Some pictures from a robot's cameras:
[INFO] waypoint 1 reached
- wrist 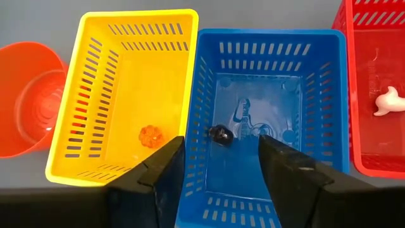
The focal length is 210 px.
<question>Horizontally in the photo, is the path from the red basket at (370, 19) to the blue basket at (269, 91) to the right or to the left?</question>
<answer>left</answer>
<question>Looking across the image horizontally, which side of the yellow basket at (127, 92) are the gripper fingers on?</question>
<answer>right</answer>
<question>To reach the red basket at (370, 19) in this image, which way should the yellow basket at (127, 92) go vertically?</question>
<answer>up</answer>
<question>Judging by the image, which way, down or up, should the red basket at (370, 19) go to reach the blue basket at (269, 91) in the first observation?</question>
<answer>down</answer>
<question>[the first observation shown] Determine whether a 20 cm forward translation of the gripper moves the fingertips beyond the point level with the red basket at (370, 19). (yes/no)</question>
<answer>yes</answer>
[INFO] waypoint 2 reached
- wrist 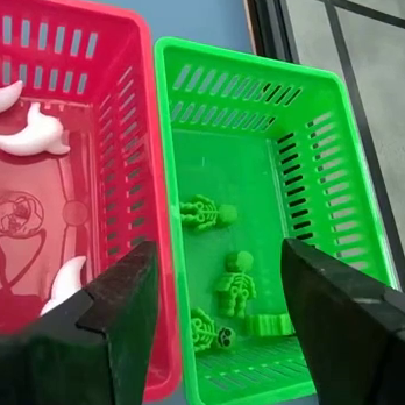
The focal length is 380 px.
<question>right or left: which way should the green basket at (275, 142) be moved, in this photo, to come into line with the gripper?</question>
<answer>left</answer>
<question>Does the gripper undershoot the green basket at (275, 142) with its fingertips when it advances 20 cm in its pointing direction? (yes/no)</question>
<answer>no</answer>
